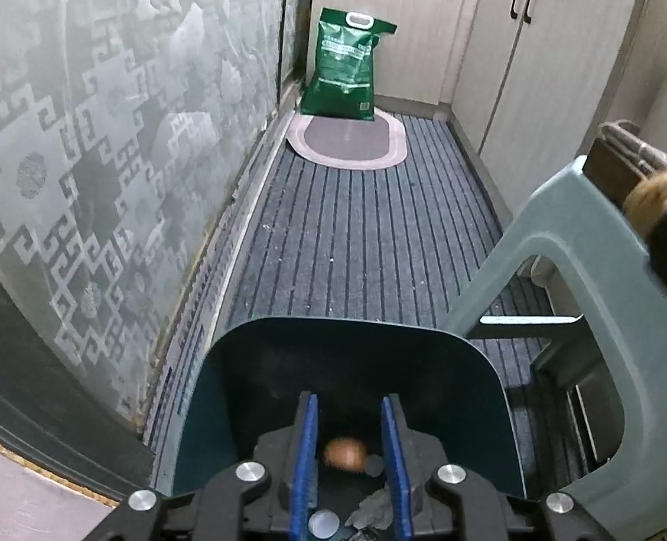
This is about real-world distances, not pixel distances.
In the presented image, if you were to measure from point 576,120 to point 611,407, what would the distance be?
521 mm

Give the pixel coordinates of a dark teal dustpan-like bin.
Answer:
(352, 346)

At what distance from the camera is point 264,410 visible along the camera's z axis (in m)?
0.337

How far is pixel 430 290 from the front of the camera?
0.698m

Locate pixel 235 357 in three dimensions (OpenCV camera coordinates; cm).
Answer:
(-7.7, 6.7, 27.0)

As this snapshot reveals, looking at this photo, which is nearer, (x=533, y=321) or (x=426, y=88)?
(x=533, y=321)

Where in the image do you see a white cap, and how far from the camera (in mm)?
[324, 523], 367 mm

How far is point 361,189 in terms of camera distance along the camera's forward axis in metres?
0.924

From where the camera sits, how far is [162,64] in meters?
0.295

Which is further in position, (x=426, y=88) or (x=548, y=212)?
(x=426, y=88)

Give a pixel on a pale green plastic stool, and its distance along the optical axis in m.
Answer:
(618, 333), 0.160 m

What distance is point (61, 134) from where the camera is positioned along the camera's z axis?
18.0 cm

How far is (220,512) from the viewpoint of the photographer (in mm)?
61

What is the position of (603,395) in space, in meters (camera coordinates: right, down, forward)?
(0.467, 0.202, 0.471)

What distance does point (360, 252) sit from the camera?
2.473 feet

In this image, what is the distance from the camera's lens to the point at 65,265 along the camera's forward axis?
20.8 centimetres

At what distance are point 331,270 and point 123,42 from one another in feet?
1.820

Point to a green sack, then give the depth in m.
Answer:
(346, 68), 1.143 m

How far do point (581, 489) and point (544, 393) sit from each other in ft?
1.517

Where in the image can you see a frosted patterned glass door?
(86, 156)

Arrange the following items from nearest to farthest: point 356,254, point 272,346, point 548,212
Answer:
point 548,212
point 272,346
point 356,254

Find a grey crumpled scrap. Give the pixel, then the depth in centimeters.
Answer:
(373, 511), 38.3 centimeters

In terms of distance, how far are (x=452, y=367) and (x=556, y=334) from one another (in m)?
0.332
